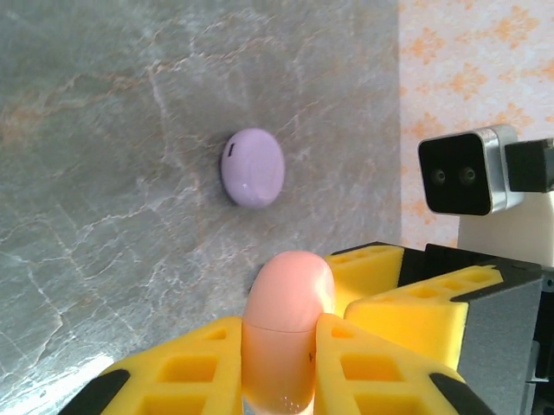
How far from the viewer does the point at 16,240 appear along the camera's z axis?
0.386ft

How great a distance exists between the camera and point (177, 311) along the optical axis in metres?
0.180

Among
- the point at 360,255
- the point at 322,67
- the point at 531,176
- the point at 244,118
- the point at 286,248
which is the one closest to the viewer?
the point at 531,176

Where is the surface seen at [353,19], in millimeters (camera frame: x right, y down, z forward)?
(90, -211, 377)

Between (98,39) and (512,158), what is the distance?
0.186 metres

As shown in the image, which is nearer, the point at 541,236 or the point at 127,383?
the point at 127,383

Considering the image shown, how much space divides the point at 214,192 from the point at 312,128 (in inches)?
5.38

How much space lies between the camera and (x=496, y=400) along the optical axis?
0.114 m

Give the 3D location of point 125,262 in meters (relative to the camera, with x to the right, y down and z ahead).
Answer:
(-0.067, 0.024, 0.153)

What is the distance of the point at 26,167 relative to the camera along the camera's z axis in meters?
0.119

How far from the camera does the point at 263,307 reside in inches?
3.36

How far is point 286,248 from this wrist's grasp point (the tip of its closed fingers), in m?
0.179

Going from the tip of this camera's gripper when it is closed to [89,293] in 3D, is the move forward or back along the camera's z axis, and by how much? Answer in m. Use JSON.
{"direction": "forward", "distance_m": 0.046}

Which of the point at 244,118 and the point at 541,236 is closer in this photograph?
the point at 541,236

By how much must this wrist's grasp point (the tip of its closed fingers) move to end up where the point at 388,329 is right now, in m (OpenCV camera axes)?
(0.038, 0.006, 0.021)

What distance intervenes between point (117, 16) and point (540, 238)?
21.1cm

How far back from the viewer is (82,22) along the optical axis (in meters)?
0.133

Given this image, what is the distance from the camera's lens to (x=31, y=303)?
0.401ft

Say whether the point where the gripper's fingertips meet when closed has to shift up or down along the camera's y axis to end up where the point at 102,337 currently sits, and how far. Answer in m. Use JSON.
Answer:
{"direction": "down", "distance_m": 0.021}

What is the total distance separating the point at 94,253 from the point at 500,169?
18.2 centimetres

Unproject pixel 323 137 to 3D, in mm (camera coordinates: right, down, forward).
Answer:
(48, -67, 321)

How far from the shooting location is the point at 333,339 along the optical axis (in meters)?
0.077

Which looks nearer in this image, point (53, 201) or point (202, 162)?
point (53, 201)

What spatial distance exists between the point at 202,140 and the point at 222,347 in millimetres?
139

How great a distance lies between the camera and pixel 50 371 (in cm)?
12.8

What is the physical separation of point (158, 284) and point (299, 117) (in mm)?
179

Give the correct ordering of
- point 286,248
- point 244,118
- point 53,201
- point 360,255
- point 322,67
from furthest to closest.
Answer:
point 322,67 > point 286,248 > point 244,118 > point 360,255 > point 53,201
